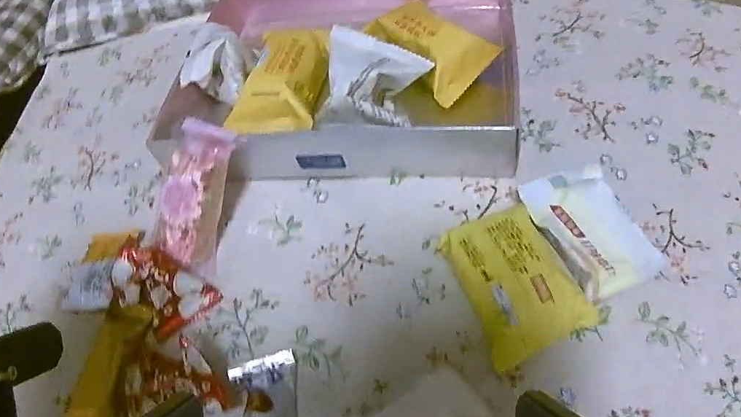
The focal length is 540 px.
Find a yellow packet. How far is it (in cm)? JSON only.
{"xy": [527, 301], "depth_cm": 26.5}
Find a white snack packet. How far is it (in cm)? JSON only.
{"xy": [219, 61], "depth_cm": 38.5}
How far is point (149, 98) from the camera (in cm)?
44.2
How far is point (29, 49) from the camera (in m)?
0.51
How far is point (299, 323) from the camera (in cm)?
31.4
